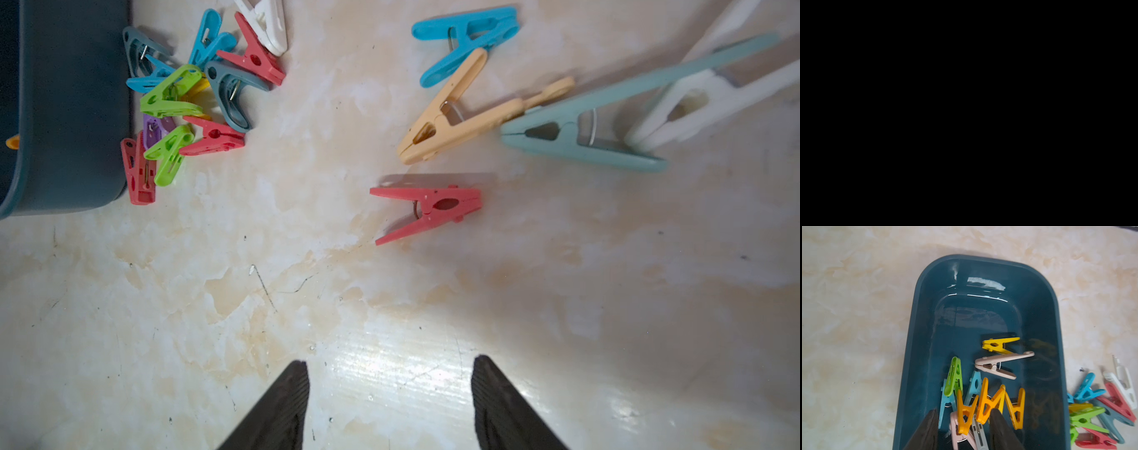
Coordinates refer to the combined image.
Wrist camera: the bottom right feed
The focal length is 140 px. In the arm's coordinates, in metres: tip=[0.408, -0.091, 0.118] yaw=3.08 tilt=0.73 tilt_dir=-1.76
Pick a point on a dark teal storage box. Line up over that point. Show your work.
Dark teal storage box: pixel (976, 315)
Spot straight below the gripper: (952, 400)
Offset right in the image ~ 0.034 m
Offset up in the image ~ 0.109 m
Image right, in the arm's axes = (cos(yaw), sin(yaw)) = (cos(3.08), sin(3.08)) = (-0.998, 0.062)
Image up, in the arm's axes = (-sin(yaw), cos(yaw)) = (-0.062, -0.998)
Move = offset right * image right + offset up * image up = 0.034 * (-0.998, 0.062) + 0.109 * (-0.062, -0.998) = (-0.041, -0.107) m
New position = tip + move = (0.408, -0.091) + (-0.041, -0.107) = (0.367, -0.198) m
Distance to move = sqrt((-0.041)**2 + (-0.107)**2) = 0.115 m
Lined up before moving (within 0.02 m)? 0.115 >= 0.02, so no
